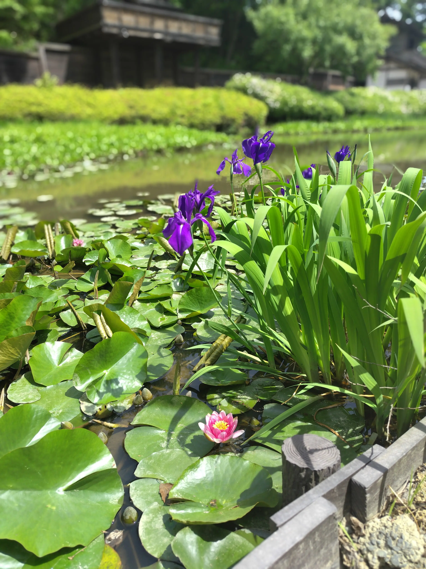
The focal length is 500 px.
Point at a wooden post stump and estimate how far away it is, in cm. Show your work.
Position in the image: (306, 464)
Edges: (282, 504), (326, 439)
Apparent size = sqrt((326 - 282)**2 + (504 - 439)**2) = 78 px
Real size ~ 15.4 cm
Depth = focal length * real size / apparent size = 500 * 15.4 / 78 = 98.7 cm
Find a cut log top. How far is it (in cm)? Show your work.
Position in the image: (310, 452)
Edges: (282, 446), (339, 457)
Apparent size = sqrt((339 - 282)**2 + (457 - 446)**2) = 58 px
Real size ~ 11.4 cm
Depth = focal length * real size / apparent size = 500 * 11.4 / 58 = 98.3 cm
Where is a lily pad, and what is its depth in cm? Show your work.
Position in the image: (221, 490)
Edges: (171, 499), (271, 479)
Apparent size = sqrt((271 - 171)**2 + (499 - 479)**2) = 102 px
Real size ~ 22.1 cm
Depth = focal length * real size / apparent size = 500 * 22.1 / 102 = 108.3 cm
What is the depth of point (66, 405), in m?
1.418
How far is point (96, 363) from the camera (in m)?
1.442
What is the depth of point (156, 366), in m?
1.575
